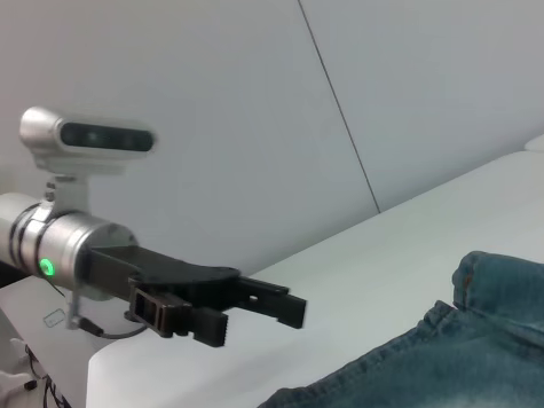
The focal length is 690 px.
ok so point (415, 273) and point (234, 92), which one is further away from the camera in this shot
Point (234, 92).

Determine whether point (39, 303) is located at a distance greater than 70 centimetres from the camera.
Yes.

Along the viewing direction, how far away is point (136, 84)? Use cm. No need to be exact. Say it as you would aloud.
Eighty-one centimetres.

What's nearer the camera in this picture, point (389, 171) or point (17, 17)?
Point (17, 17).

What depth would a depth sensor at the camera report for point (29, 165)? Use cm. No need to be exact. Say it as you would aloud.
Eighty centimetres.

